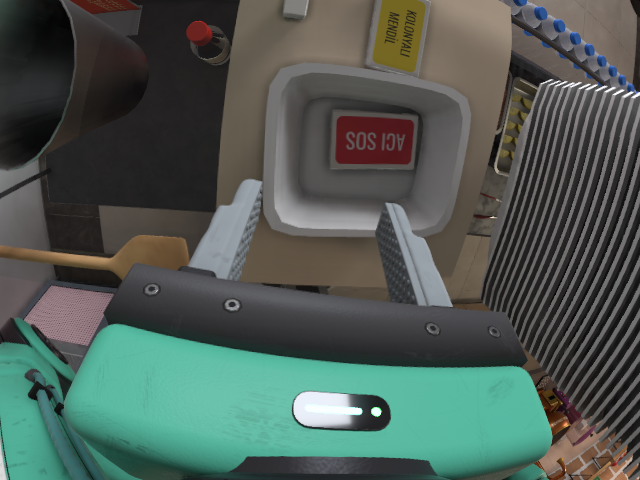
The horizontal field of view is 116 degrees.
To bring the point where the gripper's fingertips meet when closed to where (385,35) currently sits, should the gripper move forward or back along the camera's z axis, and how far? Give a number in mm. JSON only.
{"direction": "forward", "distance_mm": 34}

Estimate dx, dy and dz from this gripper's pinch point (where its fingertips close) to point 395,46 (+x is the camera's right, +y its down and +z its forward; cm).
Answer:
(5.6, -12.8, 3.9)

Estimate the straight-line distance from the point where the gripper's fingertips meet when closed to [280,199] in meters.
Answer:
0.063

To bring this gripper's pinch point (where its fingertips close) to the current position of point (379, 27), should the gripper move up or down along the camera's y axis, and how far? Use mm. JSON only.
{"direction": "up", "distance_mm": 140}

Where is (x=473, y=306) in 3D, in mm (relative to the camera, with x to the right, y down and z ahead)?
(1112, 482, 2079)

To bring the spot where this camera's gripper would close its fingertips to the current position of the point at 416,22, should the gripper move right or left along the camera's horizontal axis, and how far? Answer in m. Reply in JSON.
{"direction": "right", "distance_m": 0.073}

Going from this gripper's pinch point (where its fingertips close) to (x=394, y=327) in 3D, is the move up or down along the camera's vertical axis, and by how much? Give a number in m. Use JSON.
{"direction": "down", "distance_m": 0.038}

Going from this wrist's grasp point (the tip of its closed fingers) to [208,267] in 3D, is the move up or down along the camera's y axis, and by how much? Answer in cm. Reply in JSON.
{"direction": "down", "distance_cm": 2.6}

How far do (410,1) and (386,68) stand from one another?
0.061 meters

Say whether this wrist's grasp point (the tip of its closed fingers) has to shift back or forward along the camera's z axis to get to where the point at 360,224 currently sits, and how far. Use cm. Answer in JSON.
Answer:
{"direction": "forward", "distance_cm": 7.2}

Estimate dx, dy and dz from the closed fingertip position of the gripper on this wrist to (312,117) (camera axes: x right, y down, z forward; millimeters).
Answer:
(-6, -72, 54)

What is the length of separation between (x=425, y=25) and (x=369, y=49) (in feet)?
0.174

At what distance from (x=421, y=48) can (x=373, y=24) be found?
4.2cm

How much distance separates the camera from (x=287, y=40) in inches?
7.65

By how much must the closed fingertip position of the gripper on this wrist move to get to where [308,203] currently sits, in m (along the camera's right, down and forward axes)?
(-0.009, -0.011, 0.075)

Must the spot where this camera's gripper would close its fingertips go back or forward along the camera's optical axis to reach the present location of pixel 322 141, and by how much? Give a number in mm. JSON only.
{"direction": "forward", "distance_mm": 63}

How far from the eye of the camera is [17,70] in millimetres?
104

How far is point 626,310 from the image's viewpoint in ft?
0.419

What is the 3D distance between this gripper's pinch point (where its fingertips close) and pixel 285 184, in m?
0.067

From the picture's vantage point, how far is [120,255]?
0.770ft
